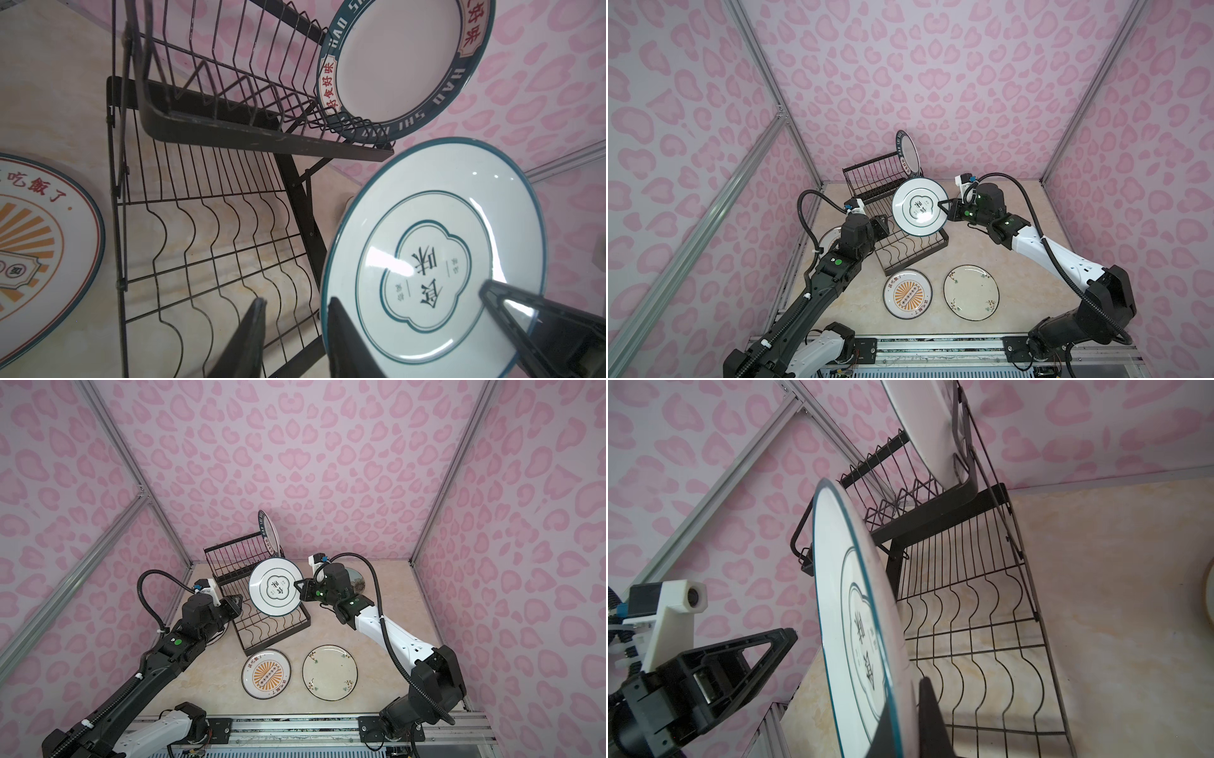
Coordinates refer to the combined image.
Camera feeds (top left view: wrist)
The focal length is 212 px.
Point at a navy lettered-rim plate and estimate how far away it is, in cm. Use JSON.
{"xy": [403, 65], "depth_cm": 24.0}
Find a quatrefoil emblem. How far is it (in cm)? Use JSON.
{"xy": [433, 262], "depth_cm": 16.4}
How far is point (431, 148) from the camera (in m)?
0.139
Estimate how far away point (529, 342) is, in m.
0.165
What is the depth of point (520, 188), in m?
0.170
